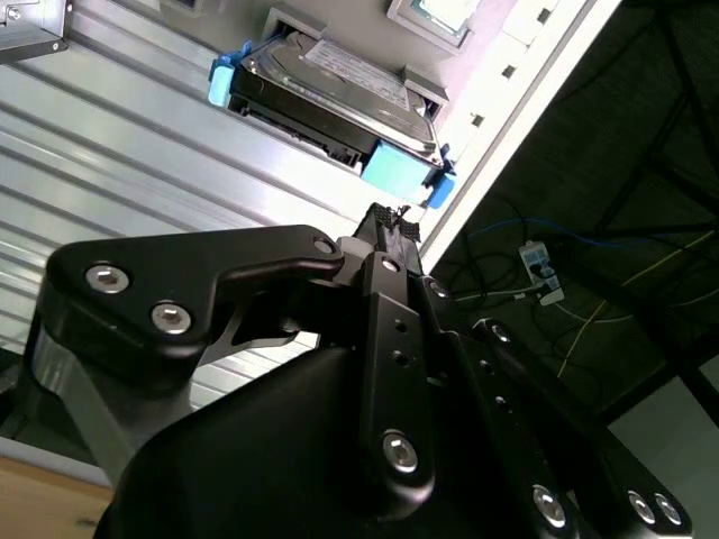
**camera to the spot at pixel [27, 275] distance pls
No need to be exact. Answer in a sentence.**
I'd say 449 mm.

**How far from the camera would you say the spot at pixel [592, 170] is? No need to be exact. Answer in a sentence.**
I'd estimate 1184 mm.

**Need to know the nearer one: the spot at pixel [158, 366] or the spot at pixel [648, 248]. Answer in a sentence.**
The nearer one is the spot at pixel [158, 366].

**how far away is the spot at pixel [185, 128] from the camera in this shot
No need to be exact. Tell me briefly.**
Approximately 357 mm.

